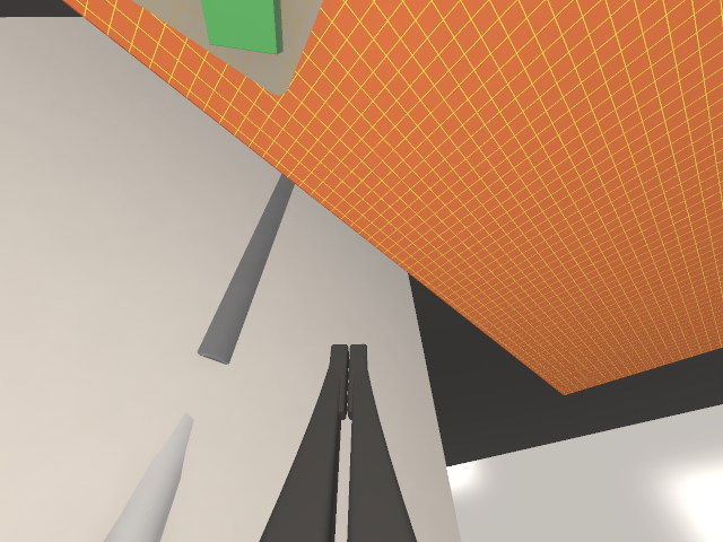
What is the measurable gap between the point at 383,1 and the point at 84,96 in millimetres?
740

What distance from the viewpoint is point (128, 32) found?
0.20 metres

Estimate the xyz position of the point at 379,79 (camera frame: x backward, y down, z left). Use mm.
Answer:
(-225, -156, -14)

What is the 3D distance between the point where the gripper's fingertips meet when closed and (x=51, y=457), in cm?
42.3

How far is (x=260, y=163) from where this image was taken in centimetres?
93.5

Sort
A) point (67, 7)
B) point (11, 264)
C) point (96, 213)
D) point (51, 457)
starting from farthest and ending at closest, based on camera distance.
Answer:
point (67, 7)
point (96, 213)
point (11, 264)
point (51, 457)

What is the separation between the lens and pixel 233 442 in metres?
0.43

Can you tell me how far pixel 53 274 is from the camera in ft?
1.28

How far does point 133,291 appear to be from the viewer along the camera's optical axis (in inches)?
17.73

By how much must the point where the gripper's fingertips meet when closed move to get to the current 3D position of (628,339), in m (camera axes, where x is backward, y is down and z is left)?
(-0.376, 0.089, -0.477)

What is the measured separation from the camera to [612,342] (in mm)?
496

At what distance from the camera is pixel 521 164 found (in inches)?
10.80

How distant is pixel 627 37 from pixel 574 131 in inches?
2.61

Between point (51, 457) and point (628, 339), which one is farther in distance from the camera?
point (628, 339)

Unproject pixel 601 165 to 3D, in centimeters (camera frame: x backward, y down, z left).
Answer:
(-27.6, -10.5, -24.0)

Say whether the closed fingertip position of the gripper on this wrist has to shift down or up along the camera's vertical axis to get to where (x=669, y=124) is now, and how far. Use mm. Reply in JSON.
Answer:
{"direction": "up", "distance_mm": 165}

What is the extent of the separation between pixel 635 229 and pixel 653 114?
140 mm

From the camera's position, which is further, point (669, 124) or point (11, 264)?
point (11, 264)

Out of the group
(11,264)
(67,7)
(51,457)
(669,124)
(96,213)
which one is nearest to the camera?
(669,124)

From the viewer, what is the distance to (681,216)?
31.8 centimetres

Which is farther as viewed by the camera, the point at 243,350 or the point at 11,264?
the point at 243,350

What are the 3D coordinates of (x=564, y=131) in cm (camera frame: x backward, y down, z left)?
(-25.4, -12.8, -18.6)

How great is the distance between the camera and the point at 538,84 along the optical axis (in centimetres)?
22.9

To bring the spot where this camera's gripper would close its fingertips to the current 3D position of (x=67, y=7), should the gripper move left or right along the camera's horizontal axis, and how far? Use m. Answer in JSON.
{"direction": "left", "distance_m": 0.794}

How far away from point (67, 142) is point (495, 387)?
2805 millimetres

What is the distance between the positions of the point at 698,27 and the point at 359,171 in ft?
0.90

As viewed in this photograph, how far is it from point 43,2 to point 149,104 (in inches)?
16.91
